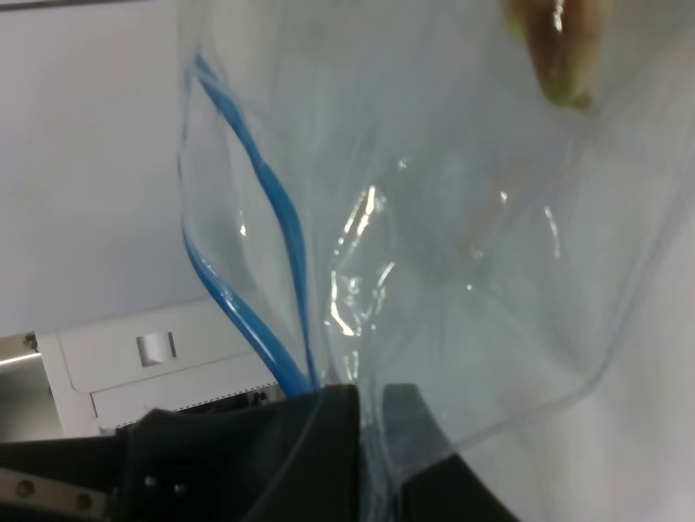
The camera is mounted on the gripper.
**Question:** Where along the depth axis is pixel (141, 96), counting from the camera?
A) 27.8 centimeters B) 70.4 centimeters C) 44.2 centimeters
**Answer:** B

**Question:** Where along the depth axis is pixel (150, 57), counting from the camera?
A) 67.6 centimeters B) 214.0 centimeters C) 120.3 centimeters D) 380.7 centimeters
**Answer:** A

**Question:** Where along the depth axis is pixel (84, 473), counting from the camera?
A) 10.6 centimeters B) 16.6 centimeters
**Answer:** A

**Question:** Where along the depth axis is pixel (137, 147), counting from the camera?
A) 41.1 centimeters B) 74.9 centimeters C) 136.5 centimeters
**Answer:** B

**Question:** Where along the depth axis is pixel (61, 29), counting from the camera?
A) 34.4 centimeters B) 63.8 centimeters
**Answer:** B

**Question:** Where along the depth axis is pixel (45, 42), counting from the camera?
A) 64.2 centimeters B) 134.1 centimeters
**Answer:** A

